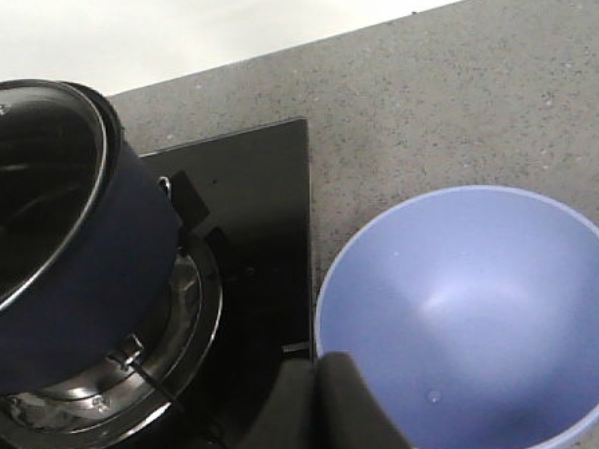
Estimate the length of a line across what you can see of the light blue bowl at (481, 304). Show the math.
True span ≈ 14.9 cm
Edge pixels: (383, 215), (592, 424)
Span in the image = √((592 - 383)² + (424 - 215)²) = 296 px
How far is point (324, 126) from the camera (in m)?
0.531
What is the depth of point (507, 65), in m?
0.514
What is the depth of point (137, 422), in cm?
39.6
